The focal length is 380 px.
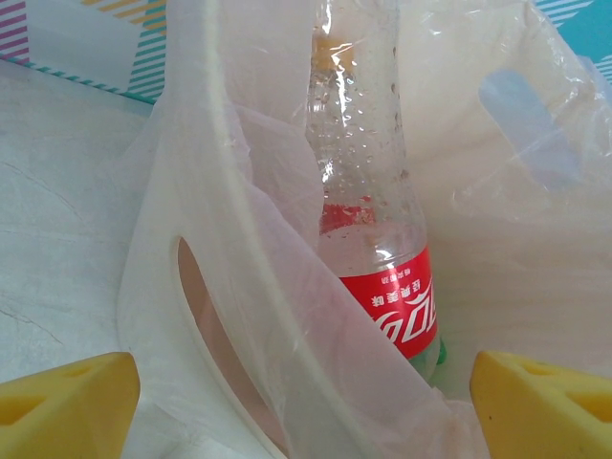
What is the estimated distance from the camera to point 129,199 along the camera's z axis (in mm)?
355

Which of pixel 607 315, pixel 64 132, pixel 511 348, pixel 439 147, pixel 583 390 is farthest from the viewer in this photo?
pixel 64 132

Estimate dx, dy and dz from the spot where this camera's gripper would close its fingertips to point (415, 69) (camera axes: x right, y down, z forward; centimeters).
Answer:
(7.4, -14.0, 14.8)

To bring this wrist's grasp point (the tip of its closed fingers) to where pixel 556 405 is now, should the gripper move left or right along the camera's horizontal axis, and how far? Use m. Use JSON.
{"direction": "right", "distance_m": 0.043}

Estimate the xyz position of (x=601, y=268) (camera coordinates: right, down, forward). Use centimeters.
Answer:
(18.3, 2.3, 22.6)

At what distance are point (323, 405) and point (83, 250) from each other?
1.048 feet

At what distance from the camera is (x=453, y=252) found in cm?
29.4

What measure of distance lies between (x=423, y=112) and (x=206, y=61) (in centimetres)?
22.6

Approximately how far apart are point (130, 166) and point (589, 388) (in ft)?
1.25

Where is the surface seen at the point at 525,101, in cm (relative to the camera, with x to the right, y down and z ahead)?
(14.4, -8.3, 23.9)

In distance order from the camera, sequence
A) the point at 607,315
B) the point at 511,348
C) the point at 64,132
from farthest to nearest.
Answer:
the point at 64,132 > the point at 511,348 > the point at 607,315

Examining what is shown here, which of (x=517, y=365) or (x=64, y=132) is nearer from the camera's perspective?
(x=517, y=365)

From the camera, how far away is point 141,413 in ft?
0.98

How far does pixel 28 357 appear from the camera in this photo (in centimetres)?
27.4

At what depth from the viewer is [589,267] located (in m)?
0.23

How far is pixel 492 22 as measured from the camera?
216mm

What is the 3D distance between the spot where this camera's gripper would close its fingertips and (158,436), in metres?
0.27

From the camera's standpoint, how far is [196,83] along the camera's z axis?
0.07m

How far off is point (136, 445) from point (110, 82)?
1.123 ft

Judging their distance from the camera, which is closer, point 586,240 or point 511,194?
point 586,240

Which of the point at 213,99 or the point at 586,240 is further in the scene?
the point at 586,240

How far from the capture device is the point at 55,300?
29.6 centimetres

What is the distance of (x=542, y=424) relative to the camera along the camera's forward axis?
67 millimetres

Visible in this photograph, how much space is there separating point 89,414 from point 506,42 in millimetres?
269

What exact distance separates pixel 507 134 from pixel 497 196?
0.142 ft

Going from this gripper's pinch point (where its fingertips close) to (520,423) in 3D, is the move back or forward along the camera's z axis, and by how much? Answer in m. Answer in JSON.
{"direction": "back", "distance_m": 0.019}

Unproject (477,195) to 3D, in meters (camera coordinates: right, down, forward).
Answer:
(0.131, -0.026, 0.276)
